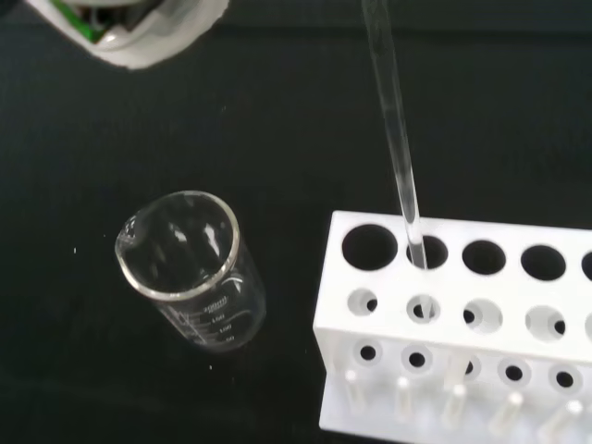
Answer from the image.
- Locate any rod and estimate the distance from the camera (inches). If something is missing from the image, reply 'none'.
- (397, 139), 9 inches
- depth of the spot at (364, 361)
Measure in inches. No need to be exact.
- 14 inches
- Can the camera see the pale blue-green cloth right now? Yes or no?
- no
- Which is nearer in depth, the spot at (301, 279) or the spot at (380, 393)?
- the spot at (380, 393)
